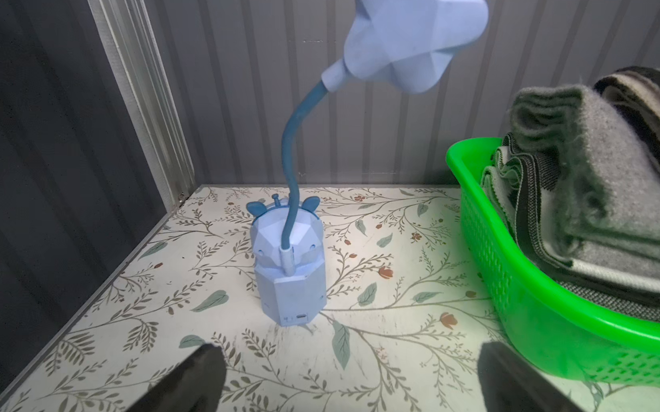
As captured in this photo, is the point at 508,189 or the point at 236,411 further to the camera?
the point at 508,189

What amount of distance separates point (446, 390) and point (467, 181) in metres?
0.160

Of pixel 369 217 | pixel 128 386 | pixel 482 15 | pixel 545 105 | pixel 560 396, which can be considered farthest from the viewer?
pixel 369 217

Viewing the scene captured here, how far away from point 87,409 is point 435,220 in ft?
1.200

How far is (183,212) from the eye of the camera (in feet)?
1.280

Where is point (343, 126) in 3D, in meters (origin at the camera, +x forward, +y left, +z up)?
(0.433, -0.024, 0.120)

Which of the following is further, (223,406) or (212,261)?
(212,261)

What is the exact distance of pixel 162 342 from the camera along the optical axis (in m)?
0.235

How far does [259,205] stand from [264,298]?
8.2 cm

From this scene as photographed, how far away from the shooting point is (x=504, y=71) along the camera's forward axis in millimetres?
380

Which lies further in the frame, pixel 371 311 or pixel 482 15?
pixel 371 311

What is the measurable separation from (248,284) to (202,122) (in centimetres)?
27.7

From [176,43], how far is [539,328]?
498 mm

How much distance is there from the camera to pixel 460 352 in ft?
0.700

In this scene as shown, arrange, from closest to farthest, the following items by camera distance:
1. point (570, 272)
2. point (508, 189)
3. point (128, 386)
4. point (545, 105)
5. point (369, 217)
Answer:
1. point (570, 272)
2. point (128, 386)
3. point (545, 105)
4. point (508, 189)
5. point (369, 217)

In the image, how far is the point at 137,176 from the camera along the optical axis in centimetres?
39.4

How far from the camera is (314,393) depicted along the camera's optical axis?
0.196 m

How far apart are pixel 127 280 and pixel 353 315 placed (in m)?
0.235

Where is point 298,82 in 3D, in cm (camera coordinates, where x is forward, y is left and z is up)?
(40.0, 4.6, 17.1)

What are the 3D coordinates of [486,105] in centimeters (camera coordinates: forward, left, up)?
(40.5, -24.8, 14.9)

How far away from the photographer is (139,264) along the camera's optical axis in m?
0.311

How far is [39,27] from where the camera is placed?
27.3cm

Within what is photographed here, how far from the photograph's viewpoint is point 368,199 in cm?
40.4
